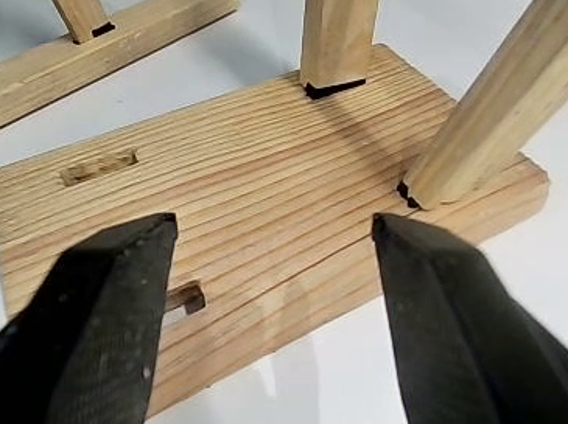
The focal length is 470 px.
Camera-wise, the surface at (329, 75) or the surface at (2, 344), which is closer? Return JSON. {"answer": "surface at (2, 344)"}
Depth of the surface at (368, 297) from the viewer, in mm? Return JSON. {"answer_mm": 195}
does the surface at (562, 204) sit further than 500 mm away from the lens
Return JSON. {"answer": false}
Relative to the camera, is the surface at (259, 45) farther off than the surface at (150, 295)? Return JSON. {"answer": true}
